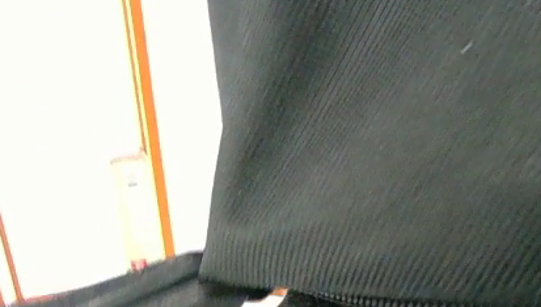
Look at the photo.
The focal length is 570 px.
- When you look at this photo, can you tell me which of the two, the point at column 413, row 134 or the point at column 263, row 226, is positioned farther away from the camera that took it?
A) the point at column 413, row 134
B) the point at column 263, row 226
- B) the point at column 263, row 226
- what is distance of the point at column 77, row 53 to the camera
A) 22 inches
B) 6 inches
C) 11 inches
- A) 22 inches
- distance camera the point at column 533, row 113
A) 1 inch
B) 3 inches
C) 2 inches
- B) 3 inches
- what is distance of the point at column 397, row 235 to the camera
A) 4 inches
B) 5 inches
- A) 4 inches
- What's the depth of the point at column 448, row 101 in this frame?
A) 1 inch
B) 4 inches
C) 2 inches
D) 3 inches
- B) 4 inches
